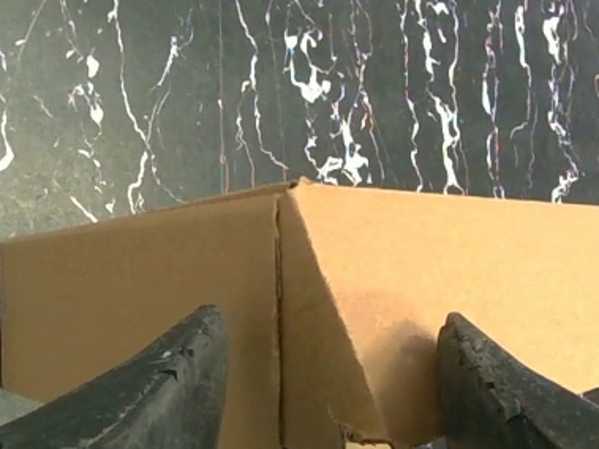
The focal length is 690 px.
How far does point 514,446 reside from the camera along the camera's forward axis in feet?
0.270

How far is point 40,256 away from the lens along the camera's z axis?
0.249m

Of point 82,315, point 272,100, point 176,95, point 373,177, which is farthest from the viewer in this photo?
point 373,177

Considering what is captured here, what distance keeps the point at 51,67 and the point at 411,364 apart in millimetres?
232

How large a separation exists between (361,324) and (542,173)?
476 millimetres

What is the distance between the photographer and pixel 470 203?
18.8 cm

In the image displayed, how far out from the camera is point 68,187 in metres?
0.305

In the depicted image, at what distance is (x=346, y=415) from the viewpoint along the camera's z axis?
0.134m

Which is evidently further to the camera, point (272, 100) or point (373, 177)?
point (373, 177)

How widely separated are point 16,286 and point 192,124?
12.4 centimetres

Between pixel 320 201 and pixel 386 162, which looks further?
pixel 386 162

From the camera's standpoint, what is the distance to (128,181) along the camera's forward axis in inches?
12.75

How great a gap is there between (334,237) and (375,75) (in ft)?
1.020

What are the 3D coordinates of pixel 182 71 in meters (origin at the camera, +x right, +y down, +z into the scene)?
(-0.058, -0.076, 0.348)

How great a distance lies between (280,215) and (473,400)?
6.4 centimetres

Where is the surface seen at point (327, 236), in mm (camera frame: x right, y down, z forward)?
(6, 3, 148)

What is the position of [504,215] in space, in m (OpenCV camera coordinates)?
(0.060, -0.002, 0.195)

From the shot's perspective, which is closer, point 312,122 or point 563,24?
point 312,122

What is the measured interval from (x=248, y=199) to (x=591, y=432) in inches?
3.85

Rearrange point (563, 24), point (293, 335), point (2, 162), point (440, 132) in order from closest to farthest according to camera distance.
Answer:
point (293, 335) < point (2, 162) < point (440, 132) < point (563, 24)

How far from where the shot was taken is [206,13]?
361 millimetres

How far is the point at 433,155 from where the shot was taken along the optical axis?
18.69 inches

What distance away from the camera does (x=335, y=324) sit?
0.453ft
